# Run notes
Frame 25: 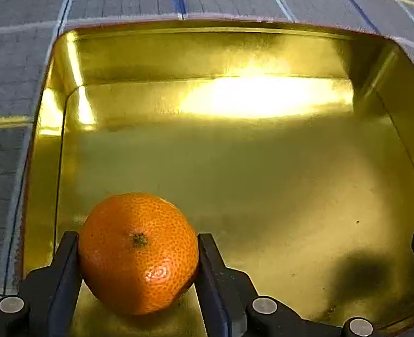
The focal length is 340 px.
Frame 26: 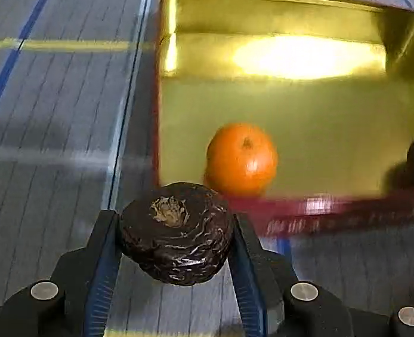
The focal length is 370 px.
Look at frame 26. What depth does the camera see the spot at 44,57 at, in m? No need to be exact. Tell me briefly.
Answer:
It's 0.27 metres away.
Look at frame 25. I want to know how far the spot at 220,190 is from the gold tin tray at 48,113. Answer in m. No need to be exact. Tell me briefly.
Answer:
Approximately 0.10 metres.
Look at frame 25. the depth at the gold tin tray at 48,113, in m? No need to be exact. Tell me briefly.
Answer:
That's 0.15 metres.
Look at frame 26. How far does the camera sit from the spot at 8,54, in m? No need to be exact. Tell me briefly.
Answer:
Its depth is about 0.27 metres.
